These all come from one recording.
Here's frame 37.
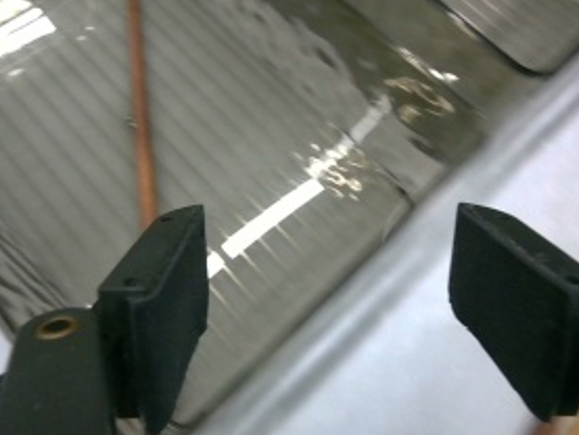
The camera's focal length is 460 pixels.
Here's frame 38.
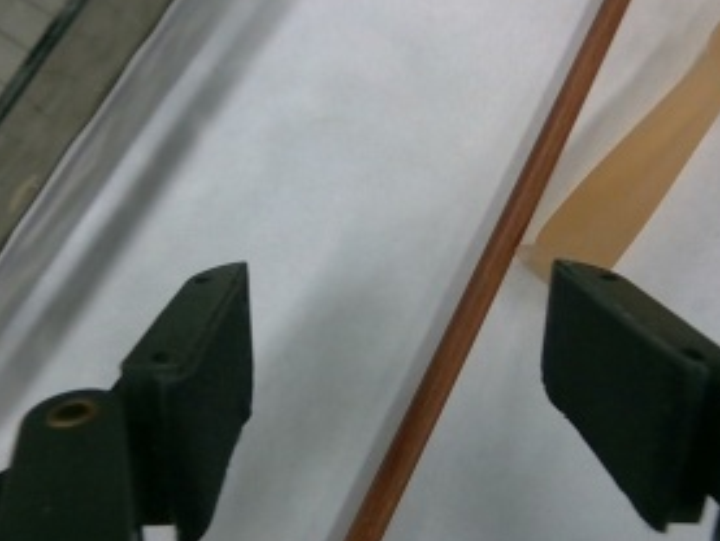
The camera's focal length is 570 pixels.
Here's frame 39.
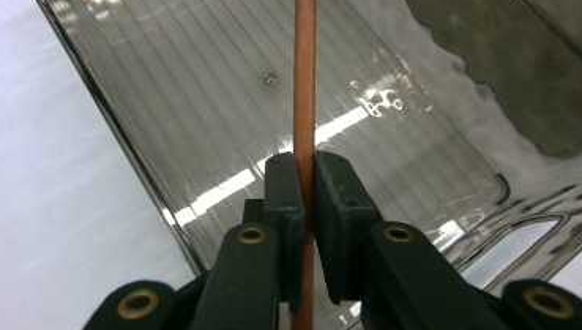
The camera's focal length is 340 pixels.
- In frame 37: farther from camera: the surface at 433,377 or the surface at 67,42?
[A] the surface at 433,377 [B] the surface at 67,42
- B
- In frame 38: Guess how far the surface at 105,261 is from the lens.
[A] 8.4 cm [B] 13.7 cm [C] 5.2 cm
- B
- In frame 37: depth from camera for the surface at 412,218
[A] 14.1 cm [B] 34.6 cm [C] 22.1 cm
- C
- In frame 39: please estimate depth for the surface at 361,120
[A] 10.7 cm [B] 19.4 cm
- B
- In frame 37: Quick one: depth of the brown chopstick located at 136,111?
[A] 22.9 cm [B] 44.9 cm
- A
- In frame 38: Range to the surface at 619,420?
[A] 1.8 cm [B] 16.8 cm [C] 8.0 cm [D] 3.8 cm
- C
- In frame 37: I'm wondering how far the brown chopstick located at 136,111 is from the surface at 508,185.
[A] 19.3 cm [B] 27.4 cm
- A
